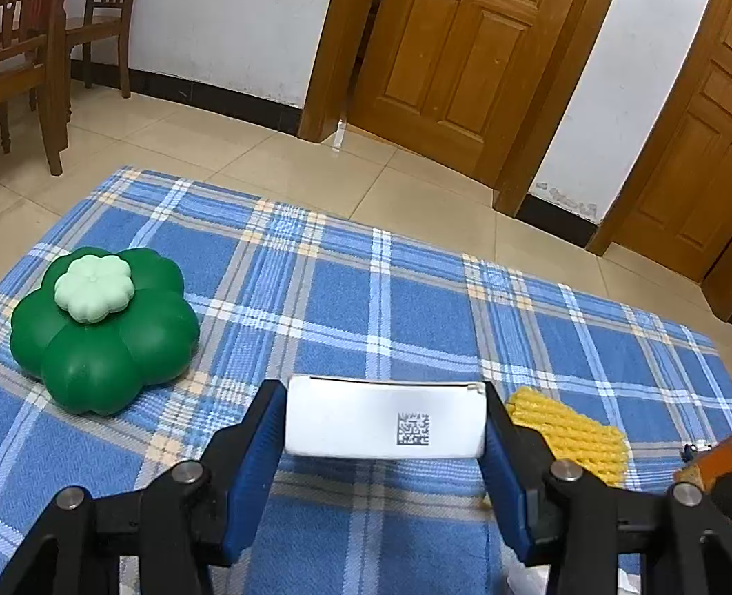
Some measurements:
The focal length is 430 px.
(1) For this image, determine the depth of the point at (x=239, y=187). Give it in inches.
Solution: 52.9in.
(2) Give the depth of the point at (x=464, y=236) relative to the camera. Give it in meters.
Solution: That's 1.459m.
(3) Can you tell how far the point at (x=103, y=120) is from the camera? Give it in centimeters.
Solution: Roughly 149.5cm from the viewpoint.
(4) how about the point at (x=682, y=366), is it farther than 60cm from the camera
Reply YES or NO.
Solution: NO
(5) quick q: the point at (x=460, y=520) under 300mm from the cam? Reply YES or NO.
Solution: YES
